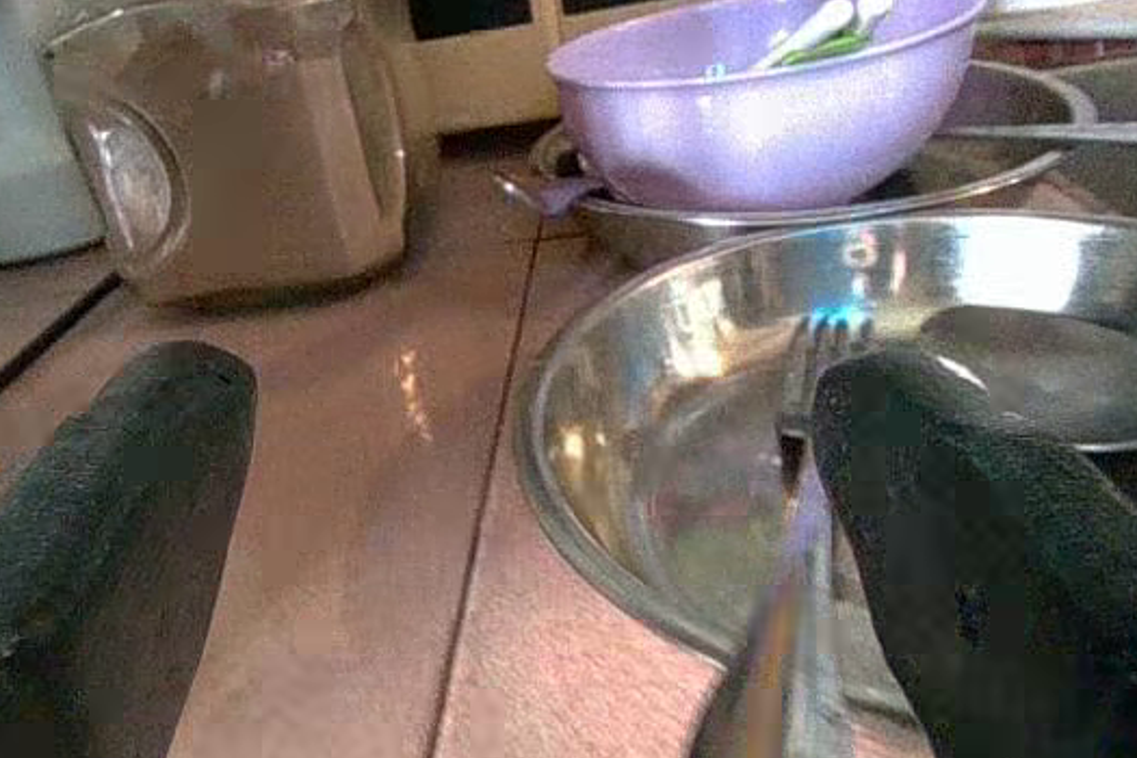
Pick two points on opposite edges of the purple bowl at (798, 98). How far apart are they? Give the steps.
Actual size ≈ 12.5 cm
Opposite edges: (567, 127), (960, 78)
Size in the image = √((960 − 567)² + (127 − 78)²) = 396 px
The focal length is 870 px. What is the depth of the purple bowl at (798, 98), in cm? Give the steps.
Depth = focal length × actual size / size in the image = 870 × 12.5 / 396 = 27.5 cm
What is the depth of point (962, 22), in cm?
25.6
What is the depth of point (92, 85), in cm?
29.0
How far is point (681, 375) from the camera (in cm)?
22.4
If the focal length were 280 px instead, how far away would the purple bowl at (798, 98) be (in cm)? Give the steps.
Depth = focal length × actual size / size in the image = 280 × 12.5 / 396 = 8.8 cm
